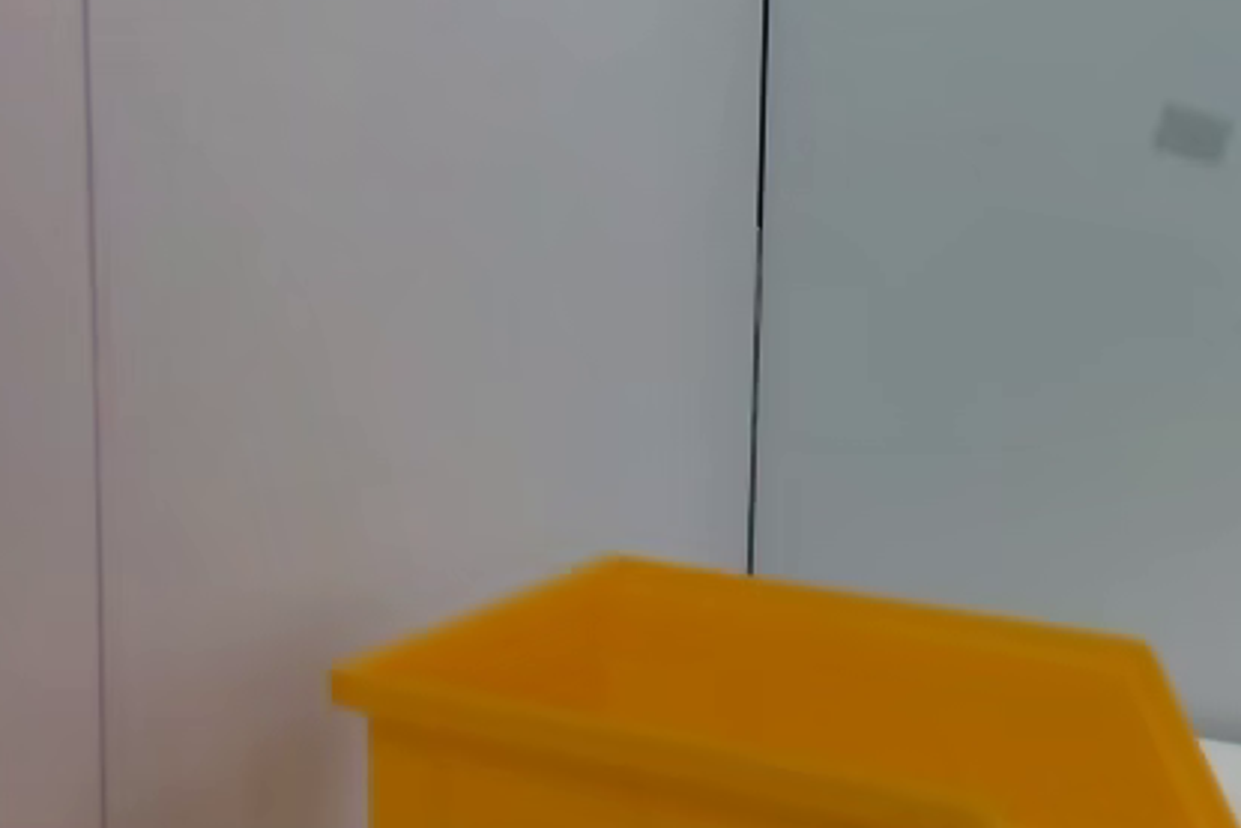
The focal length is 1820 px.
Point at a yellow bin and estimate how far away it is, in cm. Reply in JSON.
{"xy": [653, 769], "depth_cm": 43.8}
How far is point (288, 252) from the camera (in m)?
0.559
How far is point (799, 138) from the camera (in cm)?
84.4
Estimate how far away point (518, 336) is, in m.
0.679
